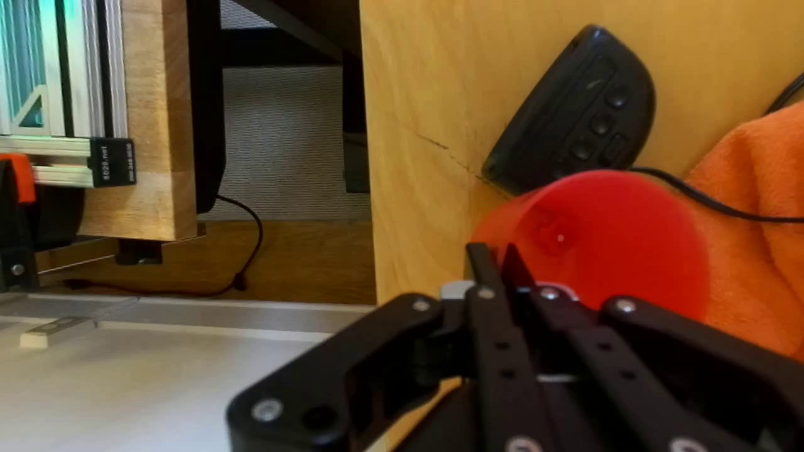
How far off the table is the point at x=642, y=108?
3.7 cm

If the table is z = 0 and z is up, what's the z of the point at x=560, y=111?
4.2 cm

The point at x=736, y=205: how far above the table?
2.2 cm

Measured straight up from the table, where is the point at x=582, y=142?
4.1 cm

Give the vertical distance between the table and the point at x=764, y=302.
3.5 cm

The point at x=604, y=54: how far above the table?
4.0 cm

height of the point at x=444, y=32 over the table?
0.0 cm

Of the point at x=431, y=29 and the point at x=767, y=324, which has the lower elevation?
the point at x=431, y=29

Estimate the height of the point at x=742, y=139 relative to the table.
2.1 cm

